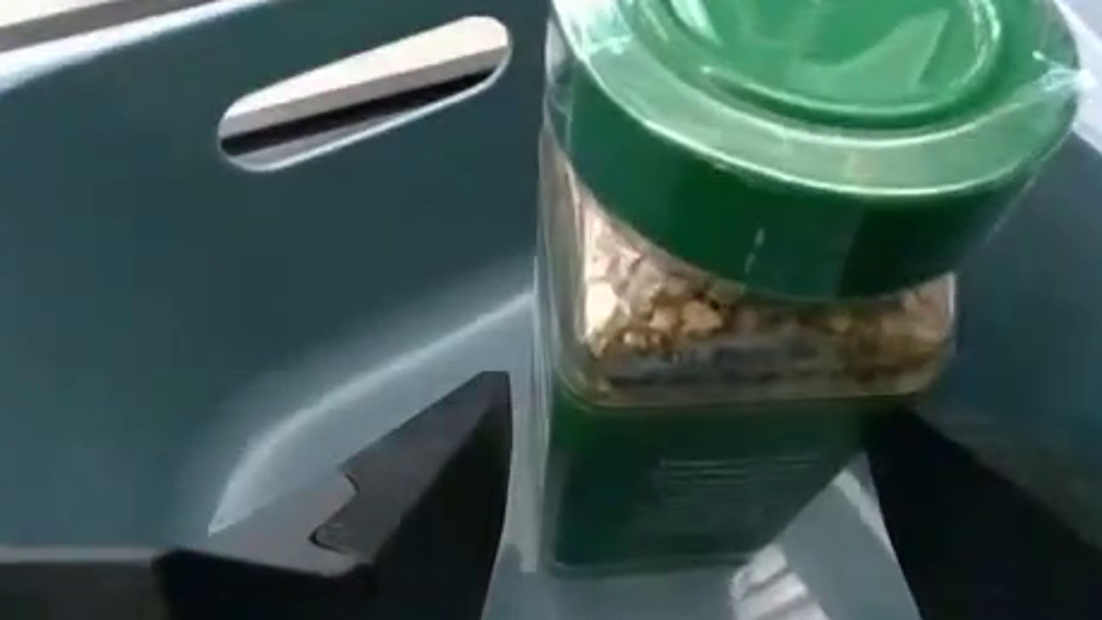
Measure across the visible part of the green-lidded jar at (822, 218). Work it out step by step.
True span ~ 4.6 cm
Edge pixels: (543, 212), (996, 222)
Span in pixels = sqrt((996 - 543)**2 + (222 - 212)**2) = 453 px
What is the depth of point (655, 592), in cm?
14.2
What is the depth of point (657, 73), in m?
0.070
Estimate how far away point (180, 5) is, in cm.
141.7
